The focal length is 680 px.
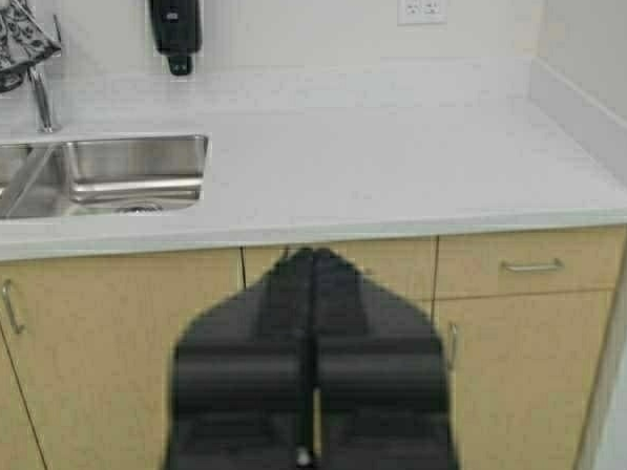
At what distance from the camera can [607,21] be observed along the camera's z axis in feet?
4.120

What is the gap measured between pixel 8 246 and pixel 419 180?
702mm

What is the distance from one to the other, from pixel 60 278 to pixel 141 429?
36.9 cm

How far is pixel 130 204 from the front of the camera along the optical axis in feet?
4.894

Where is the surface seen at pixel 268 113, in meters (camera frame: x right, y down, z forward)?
(-0.105, -0.284, 1.585)

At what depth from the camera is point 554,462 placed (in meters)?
1.441

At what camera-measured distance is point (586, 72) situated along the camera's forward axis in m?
1.347

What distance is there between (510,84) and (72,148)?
1020 millimetres

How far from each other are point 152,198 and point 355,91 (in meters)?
0.527

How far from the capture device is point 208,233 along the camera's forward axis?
1.100 meters

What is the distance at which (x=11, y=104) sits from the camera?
1545mm

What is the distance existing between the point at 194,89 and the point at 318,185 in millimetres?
495

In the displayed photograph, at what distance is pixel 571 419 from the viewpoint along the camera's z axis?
1.382m

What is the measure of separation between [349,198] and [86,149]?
25.36 inches

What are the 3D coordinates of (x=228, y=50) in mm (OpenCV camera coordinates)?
(-191, -415, 1523)

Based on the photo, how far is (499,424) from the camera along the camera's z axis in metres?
1.378

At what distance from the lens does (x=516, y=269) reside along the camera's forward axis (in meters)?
1.173

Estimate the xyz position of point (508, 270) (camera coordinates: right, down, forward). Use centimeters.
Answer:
(34.3, 6.2, 117.9)
